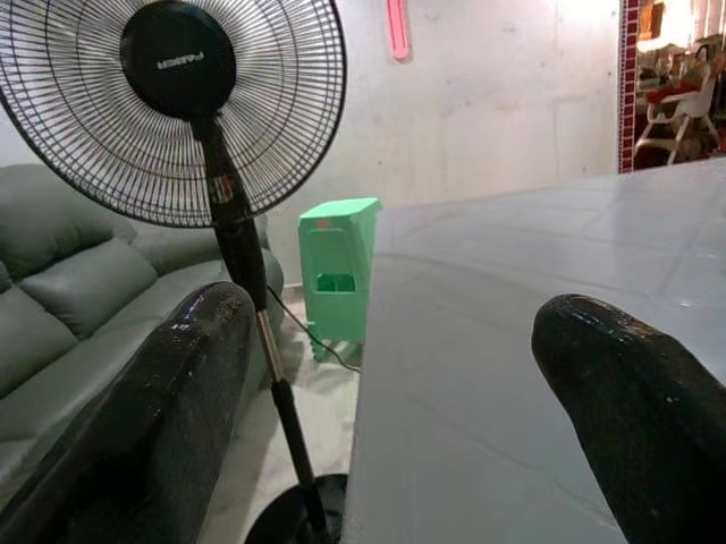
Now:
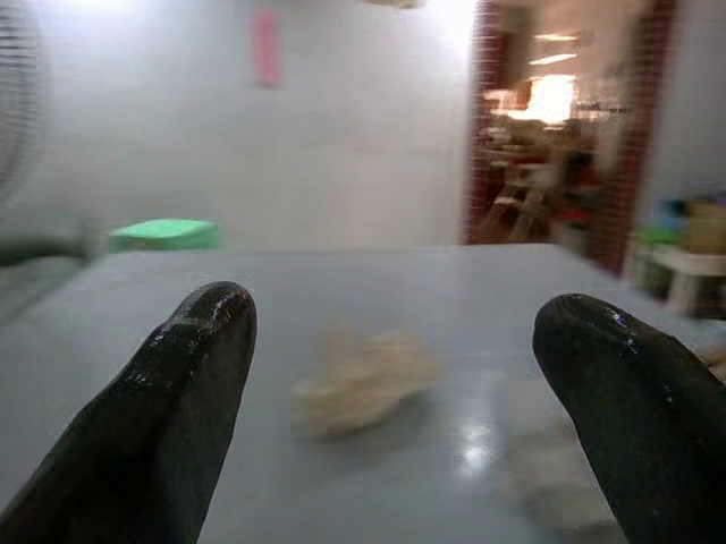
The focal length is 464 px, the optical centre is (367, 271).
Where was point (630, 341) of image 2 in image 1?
on the gripper
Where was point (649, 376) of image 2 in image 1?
on the gripper
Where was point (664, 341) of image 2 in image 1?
on the gripper
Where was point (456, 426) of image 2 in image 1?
out of view
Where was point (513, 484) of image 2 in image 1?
out of view
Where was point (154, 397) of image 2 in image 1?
on the gripper
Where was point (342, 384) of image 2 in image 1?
out of view
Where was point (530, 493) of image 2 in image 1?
out of view
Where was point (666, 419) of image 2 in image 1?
on the gripper
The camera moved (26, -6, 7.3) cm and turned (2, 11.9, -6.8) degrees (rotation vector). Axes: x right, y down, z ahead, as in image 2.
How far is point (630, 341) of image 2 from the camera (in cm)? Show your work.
In image 1: it moves with the camera, so can't triangulate
Depth ≈ 7.7 cm
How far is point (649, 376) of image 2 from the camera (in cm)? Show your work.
In image 1: it moves with the camera, so can't triangulate
Depth ≈ 7.1 cm
